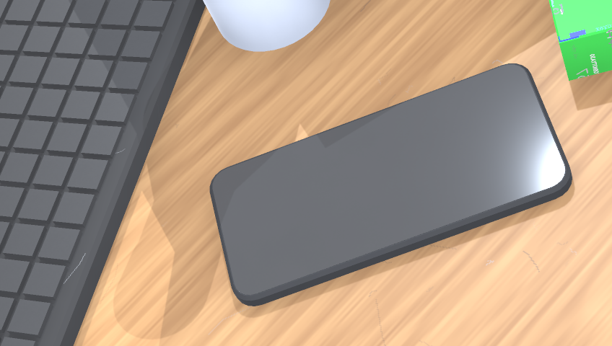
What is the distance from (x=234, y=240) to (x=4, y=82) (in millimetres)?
165

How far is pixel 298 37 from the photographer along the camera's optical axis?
0.745m

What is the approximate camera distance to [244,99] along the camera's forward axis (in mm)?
736

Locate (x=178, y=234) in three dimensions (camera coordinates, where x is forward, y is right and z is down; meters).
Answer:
(0.702, -0.058, 0.028)

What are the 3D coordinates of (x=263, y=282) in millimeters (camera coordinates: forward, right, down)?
(664, -18, 47)

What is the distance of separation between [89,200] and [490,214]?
0.186 metres

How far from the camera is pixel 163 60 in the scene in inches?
29.38

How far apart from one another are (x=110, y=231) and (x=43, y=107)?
0.268 ft

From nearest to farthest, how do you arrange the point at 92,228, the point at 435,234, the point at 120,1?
1. the point at 435,234
2. the point at 92,228
3. the point at 120,1

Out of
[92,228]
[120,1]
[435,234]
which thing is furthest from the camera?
[120,1]

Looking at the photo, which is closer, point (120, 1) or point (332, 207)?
point (332, 207)

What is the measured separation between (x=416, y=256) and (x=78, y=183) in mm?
166

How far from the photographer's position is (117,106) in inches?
28.91

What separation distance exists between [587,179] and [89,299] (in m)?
0.227

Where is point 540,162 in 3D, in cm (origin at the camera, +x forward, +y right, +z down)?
(65.6, 10.0, -0.4)

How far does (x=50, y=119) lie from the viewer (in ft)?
2.447

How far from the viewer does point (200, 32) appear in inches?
30.26

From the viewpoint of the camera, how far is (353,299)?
0.655m

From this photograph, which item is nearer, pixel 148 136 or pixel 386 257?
pixel 386 257

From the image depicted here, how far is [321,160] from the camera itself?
0.691 m

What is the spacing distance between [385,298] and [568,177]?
0.092m

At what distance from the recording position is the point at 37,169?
0.731m
